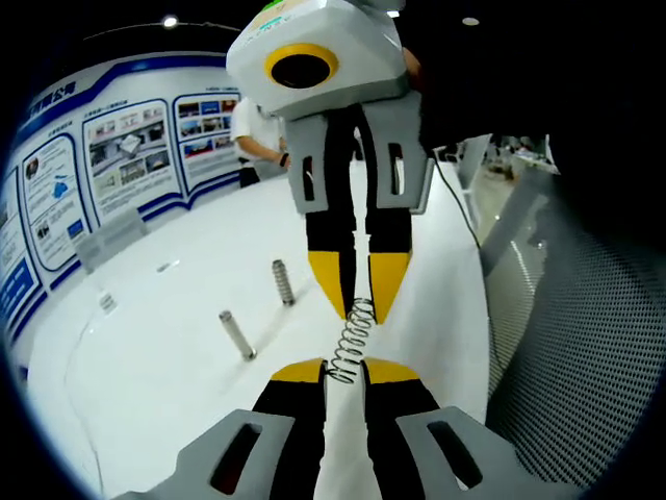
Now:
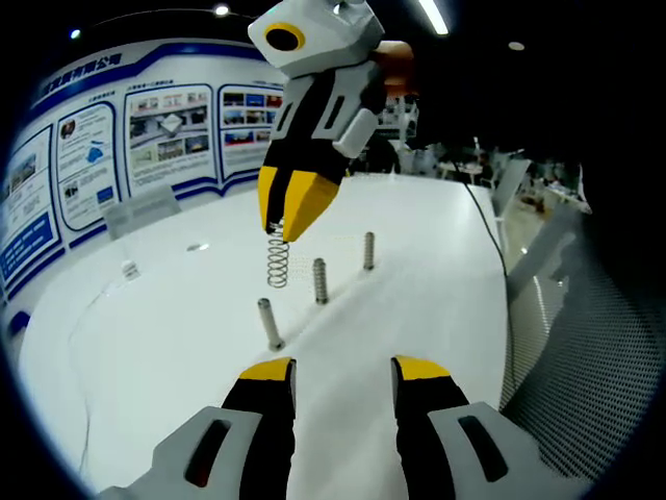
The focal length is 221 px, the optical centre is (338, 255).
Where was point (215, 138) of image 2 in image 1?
[175, 151]
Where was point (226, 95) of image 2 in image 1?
[181, 107]
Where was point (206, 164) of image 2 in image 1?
[169, 179]
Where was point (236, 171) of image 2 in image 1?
[200, 182]
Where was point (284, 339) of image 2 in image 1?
[255, 347]
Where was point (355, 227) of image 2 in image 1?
hidden
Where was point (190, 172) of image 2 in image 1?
[155, 190]
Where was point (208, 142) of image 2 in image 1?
[168, 157]
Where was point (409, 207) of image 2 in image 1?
hidden
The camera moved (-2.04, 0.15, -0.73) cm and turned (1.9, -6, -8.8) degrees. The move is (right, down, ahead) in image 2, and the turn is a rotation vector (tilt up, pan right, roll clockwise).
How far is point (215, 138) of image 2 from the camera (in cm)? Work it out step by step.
Same point in image 1: (175, 151)
Lens distortion: too large to triangulate
Depth ≈ 174.0 cm
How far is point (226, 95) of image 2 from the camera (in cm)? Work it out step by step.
Same point in image 1: (181, 107)
Lens distortion: too large to triangulate
Depth ≈ 160.6 cm
